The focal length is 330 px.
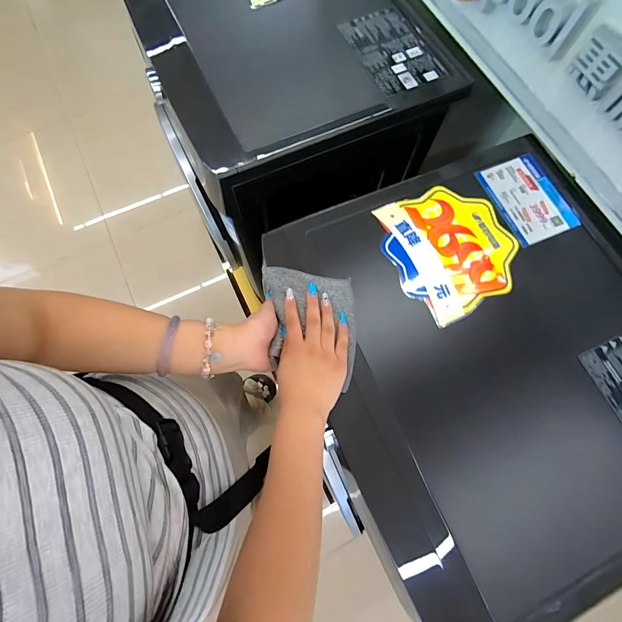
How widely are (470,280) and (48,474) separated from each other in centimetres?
50.3

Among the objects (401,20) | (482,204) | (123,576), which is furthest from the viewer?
(401,20)

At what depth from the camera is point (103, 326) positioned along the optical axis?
1.104ft

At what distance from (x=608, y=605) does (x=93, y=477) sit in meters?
2.012

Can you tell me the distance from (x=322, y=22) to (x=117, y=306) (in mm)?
743

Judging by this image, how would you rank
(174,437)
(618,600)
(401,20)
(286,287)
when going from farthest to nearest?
(618,600), (401,20), (286,287), (174,437)

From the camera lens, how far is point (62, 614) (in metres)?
0.160

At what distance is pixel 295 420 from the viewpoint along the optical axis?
1.213 ft

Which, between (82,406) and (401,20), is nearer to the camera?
(82,406)

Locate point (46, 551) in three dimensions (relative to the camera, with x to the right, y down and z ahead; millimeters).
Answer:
(-132, 120, 164)

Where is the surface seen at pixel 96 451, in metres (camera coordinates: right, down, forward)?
(-0.135, 0.088, 0.206)

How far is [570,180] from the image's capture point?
531mm

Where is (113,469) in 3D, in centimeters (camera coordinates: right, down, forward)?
(-13.0, 10.4, 21.4)

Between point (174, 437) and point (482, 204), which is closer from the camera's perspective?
point (174, 437)

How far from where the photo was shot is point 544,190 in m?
0.527

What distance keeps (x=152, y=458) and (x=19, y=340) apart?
5.93 inches

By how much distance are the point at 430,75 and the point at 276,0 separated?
353 mm

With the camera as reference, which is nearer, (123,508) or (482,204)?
(123,508)

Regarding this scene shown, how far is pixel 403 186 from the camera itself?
0.524 meters

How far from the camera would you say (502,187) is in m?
0.530

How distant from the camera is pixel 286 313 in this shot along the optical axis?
449 mm

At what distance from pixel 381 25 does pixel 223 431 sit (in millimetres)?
782

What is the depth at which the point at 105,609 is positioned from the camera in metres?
0.178
